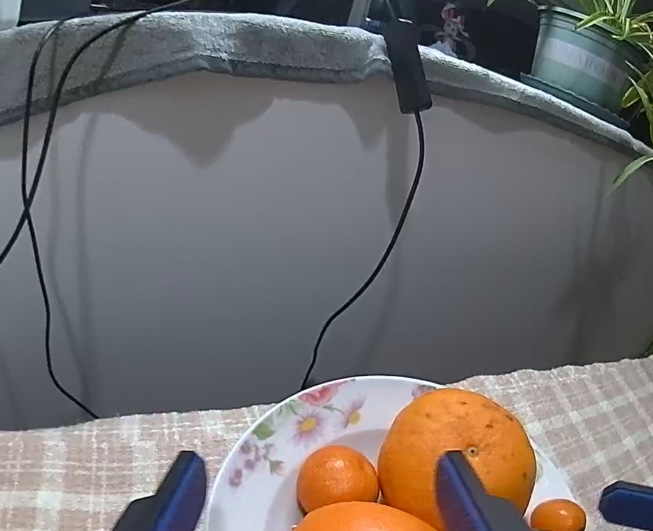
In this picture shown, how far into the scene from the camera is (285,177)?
1.049 ft

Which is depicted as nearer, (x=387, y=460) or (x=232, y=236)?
(x=387, y=460)

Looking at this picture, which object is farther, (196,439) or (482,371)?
(482,371)

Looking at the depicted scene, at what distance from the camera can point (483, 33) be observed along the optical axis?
3.103 feet

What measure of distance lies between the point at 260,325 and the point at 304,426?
8.17 inches

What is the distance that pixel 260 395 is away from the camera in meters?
0.441

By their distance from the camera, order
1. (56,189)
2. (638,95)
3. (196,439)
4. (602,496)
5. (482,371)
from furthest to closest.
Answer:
(482,371)
(638,95)
(56,189)
(196,439)
(602,496)

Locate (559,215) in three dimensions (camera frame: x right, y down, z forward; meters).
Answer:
(0.252, -0.064, 0.418)

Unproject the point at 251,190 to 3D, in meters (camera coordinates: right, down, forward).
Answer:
(-0.055, -0.057, 0.318)

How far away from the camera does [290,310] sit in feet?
1.282

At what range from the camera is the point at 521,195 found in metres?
0.389

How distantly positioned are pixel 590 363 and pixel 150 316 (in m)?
0.683

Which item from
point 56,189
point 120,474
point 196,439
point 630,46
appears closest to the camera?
point 120,474

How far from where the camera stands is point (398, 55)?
269mm

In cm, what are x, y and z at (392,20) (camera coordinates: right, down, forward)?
(4.6, -17.5, 26.5)

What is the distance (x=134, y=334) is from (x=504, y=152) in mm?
369

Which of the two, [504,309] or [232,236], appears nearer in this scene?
[232,236]

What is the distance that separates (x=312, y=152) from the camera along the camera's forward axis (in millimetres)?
314

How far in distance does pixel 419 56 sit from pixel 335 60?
5.7 centimetres

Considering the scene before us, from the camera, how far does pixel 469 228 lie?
1.301 feet

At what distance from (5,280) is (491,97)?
1.391 feet

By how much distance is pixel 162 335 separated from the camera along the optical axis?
36.5 cm

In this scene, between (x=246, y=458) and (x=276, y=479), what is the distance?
0.017 m
